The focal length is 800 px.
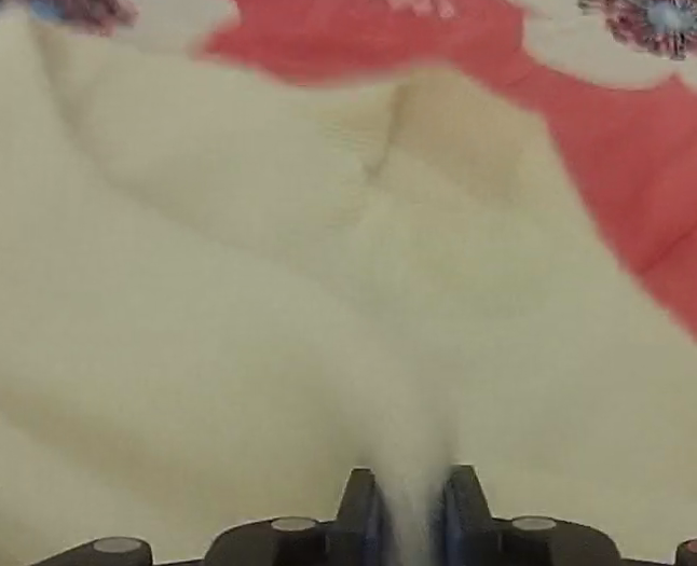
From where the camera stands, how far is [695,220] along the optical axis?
1.076 ft

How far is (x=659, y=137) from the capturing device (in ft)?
1.223

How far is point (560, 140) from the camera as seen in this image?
1.201 feet

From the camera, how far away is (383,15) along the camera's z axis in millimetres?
446

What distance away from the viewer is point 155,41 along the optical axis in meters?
0.417

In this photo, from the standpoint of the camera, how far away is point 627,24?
460 millimetres

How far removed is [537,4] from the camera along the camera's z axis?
1.537 feet

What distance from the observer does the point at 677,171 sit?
1.160 ft
